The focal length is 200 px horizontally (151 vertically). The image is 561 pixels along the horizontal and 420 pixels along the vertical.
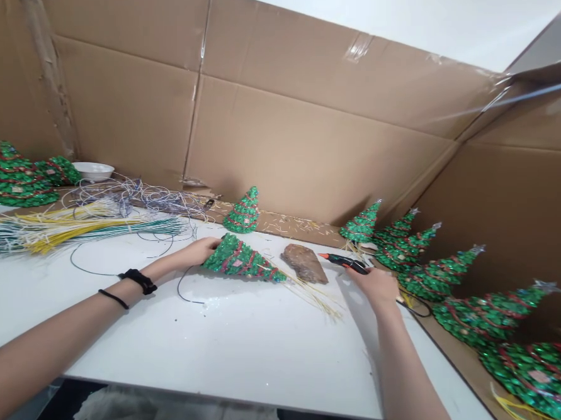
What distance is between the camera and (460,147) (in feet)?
2.14

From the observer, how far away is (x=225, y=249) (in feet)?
1.10

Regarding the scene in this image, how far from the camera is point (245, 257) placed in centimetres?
36.3

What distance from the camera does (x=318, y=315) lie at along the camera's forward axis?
0.38 meters

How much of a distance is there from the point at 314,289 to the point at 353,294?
0.10 metres

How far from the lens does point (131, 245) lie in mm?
375

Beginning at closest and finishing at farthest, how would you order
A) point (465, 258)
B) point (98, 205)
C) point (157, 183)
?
point (98, 205)
point (465, 258)
point (157, 183)

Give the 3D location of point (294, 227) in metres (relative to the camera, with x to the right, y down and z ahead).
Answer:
(0.044, 0.078, 0.692)

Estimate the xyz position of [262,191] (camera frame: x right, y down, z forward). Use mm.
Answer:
(-68, -88, 709)

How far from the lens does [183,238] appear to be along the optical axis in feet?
1.47

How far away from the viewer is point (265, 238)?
22.15 inches

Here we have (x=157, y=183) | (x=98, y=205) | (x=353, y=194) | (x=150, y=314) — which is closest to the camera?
(x=150, y=314)

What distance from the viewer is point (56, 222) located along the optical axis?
0.34m

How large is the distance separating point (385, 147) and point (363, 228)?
0.33m

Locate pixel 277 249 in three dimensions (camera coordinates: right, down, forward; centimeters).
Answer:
(-0.9, 14.0, 53.2)

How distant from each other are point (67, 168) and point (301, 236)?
0.69 metres

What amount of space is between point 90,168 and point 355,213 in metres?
0.90

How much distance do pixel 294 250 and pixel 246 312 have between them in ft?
0.83

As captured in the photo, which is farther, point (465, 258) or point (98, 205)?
point (465, 258)

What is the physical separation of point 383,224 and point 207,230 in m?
0.65

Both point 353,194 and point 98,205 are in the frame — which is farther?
point 353,194

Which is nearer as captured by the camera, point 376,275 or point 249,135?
point 376,275

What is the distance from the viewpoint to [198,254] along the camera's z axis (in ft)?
1.08
